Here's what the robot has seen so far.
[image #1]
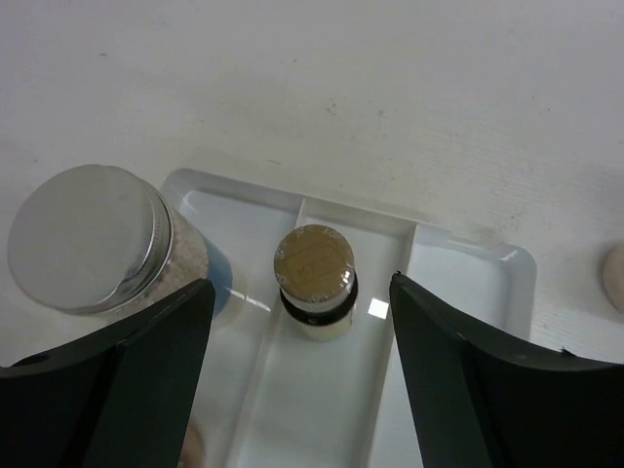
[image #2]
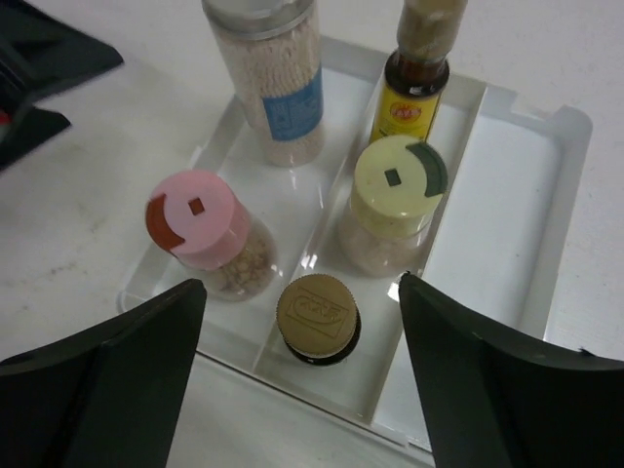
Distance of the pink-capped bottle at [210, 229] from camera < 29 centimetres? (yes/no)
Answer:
yes
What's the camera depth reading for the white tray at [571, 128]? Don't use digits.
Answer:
twenty-nine centimetres
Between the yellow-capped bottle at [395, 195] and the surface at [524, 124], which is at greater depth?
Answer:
the surface at [524, 124]
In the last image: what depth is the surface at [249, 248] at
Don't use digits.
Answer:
twenty-three centimetres
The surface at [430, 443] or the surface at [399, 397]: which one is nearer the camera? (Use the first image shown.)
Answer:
the surface at [430, 443]
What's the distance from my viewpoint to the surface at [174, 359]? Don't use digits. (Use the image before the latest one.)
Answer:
eleven centimetres
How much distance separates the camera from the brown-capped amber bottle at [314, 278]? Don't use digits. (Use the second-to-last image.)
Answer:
thirteen centimetres
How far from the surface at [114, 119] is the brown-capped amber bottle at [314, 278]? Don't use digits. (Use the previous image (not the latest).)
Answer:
twenty-nine centimetres
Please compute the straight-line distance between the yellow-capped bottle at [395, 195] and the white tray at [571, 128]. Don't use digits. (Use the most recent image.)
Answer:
twenty centimetres
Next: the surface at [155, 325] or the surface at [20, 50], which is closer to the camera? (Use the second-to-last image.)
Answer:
the surface at [155, 325]
